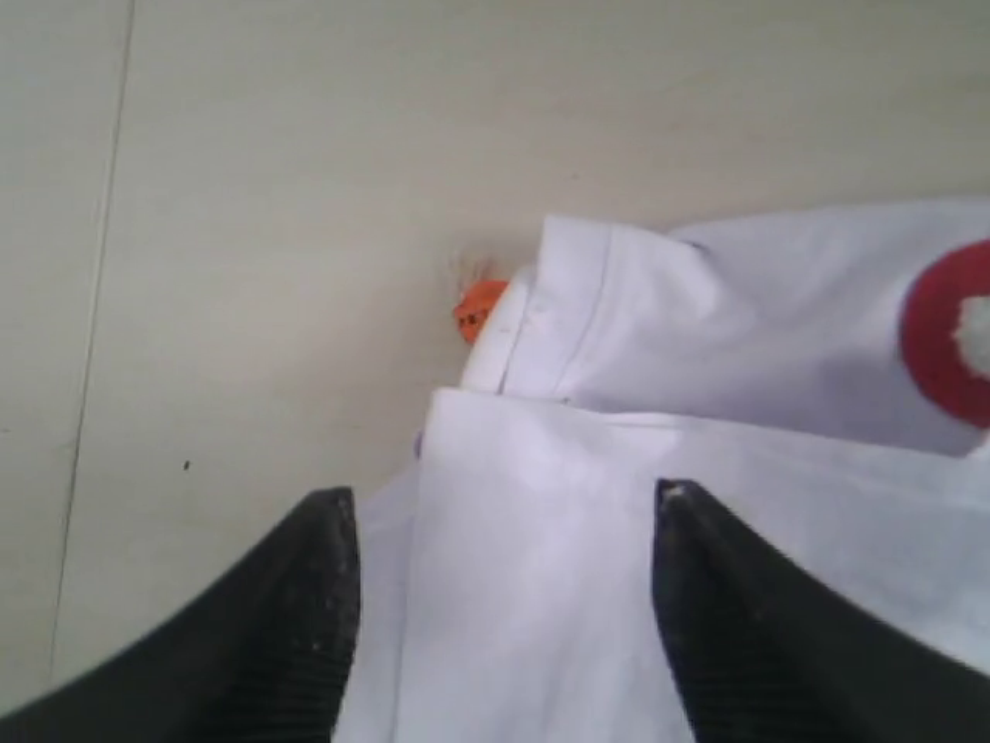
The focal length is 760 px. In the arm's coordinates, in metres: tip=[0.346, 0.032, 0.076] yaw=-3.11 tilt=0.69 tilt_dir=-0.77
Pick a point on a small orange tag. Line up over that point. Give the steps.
Small orange tag: pixel (481, 311)
Spot straight below the gripper: (689, 492)
Offset right in the image ≈ -0.066 m
Offset up in the image ≈ 0.056 m
Image right, in the arm's axes = (cos(yaw), sin(yaw)) = (cos(-3.11), sin(-3.11)) = (-1.000, -0.032)
Image up, in the arm's axes = (-sin(yaw), cos(yaw)) = (0.032, -1.000)
Move = offset right * image right + offset up * image up = -0.066 * (-1.000, -0.032) + 0.056 * (0.032, -1.000) = (0.068, -0.054) m
New position = tip + move = (0.346, 0.032) + (0.068, -0.054) = (0.414, -0.022) m
Length of the move = sqrt(0.068^2 + (-0.054)^2) = 0.087 m
Lined up before the move (within 0.02 m)? 0.087 >= 0.02, so no
